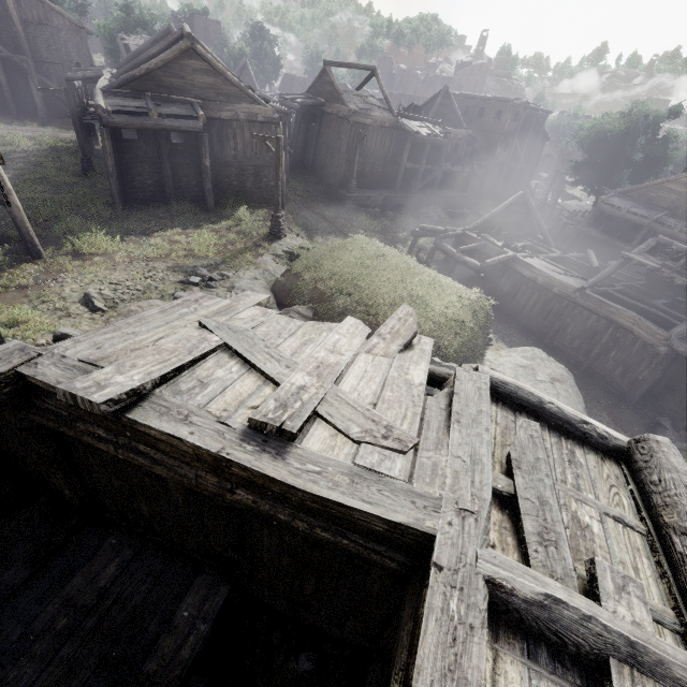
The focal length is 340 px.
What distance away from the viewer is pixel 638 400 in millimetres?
17781

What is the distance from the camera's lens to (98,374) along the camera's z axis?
3191 millimetres

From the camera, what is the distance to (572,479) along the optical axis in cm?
352

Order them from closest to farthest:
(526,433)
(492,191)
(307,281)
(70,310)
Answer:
1. (526,433)
2. (70,310)
3. (307,281)
4. (492,191)

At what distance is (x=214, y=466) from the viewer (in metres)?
3.03

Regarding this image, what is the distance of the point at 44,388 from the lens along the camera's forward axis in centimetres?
338

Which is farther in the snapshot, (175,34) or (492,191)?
(492,191)

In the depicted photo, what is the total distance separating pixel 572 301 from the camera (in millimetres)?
19156

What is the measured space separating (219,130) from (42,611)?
22862mm

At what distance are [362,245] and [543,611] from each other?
1690cm

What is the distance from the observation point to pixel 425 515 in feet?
8.69

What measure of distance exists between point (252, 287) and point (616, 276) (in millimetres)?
25867

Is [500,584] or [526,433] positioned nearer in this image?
[500,584]

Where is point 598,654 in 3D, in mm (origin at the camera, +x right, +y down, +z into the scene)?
(1673, 2039, 2254)

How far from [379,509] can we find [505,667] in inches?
45.7

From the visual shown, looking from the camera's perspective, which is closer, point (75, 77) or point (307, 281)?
point (307, 281)

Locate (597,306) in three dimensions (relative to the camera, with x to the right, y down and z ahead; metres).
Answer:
(13.45, -1.96, 18.20)

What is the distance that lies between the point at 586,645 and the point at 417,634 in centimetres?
116

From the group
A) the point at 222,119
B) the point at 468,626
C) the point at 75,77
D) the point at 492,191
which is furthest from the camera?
the point at 492,191

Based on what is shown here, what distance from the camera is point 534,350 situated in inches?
677

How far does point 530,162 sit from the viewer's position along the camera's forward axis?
41.5 meters

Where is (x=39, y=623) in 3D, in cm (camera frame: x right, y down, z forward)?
(-371, 341, 419)

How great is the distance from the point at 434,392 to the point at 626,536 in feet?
28.3
